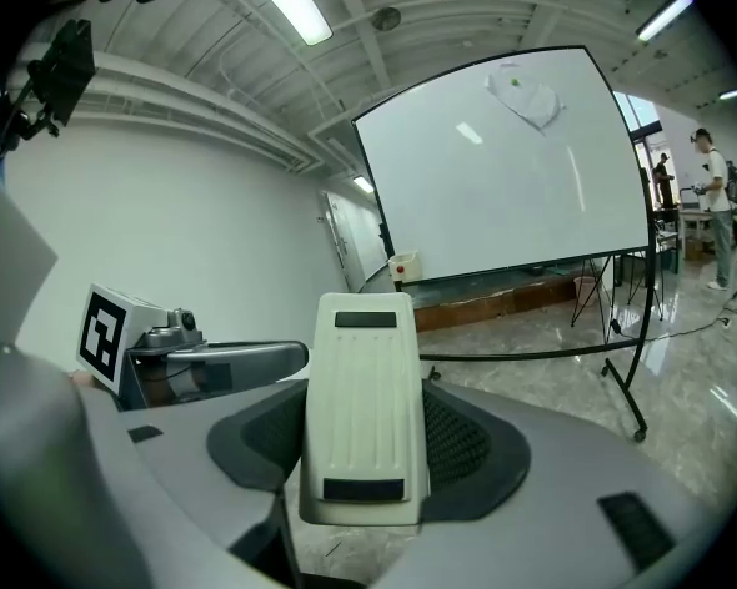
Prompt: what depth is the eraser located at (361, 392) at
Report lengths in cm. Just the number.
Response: 8

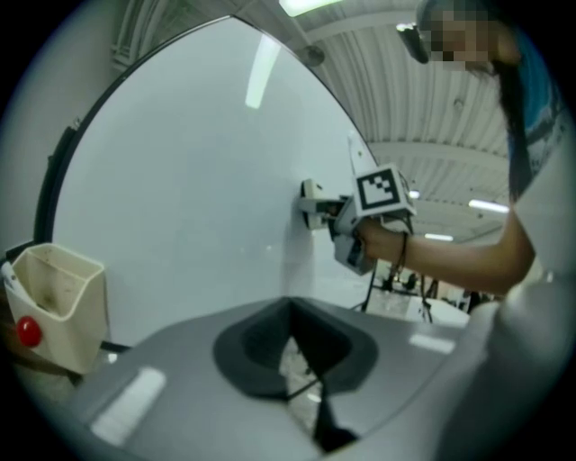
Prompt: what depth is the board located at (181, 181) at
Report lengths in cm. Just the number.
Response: 17

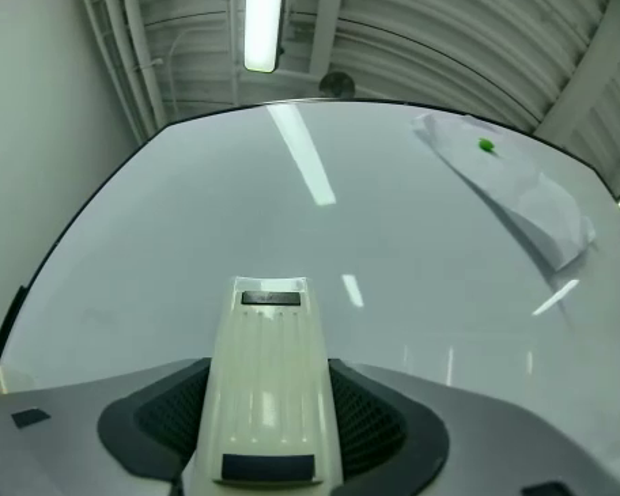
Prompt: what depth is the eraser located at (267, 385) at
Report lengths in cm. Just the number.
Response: 8

